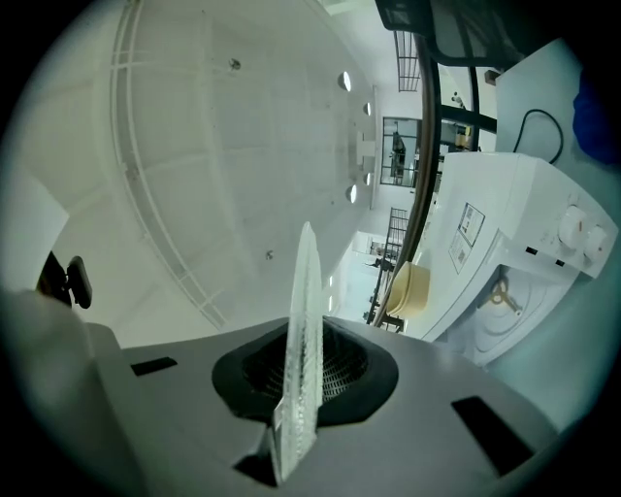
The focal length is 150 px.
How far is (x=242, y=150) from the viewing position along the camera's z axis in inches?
83.93

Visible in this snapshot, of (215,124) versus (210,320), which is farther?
(210,320)

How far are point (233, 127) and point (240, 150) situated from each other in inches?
16.28

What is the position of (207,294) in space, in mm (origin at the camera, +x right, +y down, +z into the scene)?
(-1787, 850, 2179)

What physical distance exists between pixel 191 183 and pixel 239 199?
2.765ft

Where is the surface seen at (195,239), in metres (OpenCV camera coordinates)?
(-1.748, -0.098, 1.910)

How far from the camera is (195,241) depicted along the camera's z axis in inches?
75.40

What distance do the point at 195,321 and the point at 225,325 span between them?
70.0 cm

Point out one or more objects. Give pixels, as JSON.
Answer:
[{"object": "thin blade", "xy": [303, 330]}]

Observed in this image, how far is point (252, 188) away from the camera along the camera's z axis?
254.4 cm

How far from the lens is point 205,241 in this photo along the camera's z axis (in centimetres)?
204.8

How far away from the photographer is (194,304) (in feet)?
6.420

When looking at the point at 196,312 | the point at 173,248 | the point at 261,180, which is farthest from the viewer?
the point at 261,180

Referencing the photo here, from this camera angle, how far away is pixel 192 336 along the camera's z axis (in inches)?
76.07

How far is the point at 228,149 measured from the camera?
195.8cm

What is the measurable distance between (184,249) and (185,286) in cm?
57.0

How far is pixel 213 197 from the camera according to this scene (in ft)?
6.687

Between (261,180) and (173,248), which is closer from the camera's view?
(173,248)
